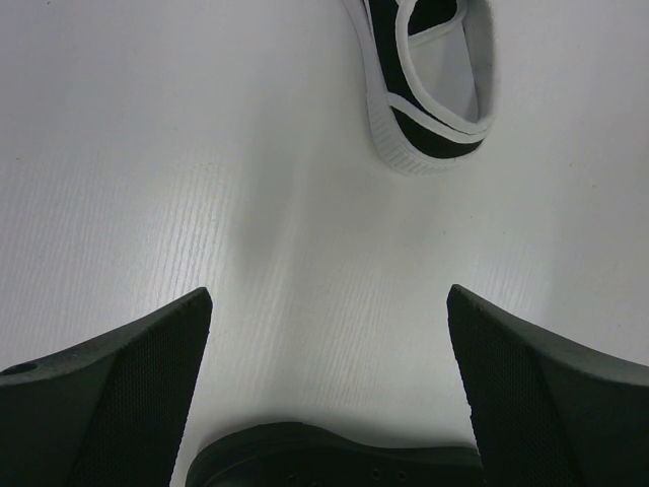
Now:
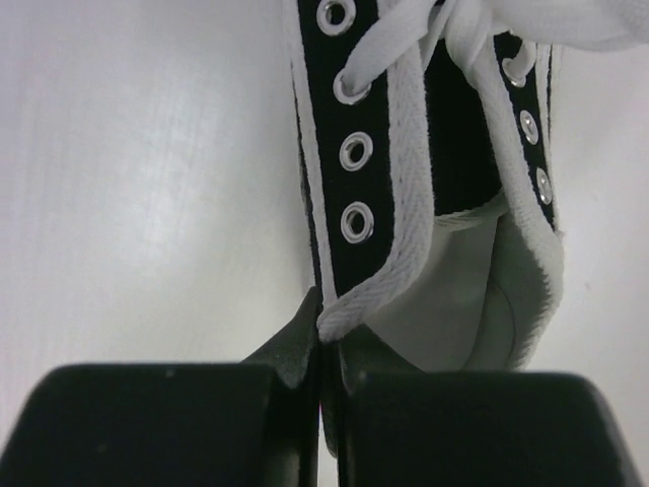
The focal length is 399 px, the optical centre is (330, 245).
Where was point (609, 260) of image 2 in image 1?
[601, 166]
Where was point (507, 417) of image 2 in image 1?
on the gripper
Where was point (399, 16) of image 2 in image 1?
out of view
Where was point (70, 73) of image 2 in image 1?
[310, 54]
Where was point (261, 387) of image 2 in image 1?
on the gripper
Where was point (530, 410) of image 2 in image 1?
on the gripper
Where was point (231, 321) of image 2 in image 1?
[379, 206]
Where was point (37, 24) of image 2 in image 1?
[300, 32]
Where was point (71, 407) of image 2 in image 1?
on the gripper
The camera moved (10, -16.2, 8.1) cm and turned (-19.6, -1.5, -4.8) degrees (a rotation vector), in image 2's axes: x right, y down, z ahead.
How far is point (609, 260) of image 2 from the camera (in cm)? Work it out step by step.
Same point in image 1: (601, 166)
Lens distortion: small
With the camera's turn undone = (601, 166) rotated by (19.6, 1.5, 4.8) degrees = (667, 33)
Parallax in y = 33 - 260 = -227 px
Pixels from centre = 33 - 245 = -212 px
Depth = (focal length * move down - pixels from centre * move ahead) / parallax = (399 * (-16.2) - (-212) * 8.1) / (-227) = (-6463.8 - (-1717.2)) / (-227) = -4746.6 / (-227) = 20.9 cm
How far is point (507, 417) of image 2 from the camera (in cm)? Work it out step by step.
Same point in image 1: it moves with the camera, so can't triangulate
Depth by eye: about 3.2 cm
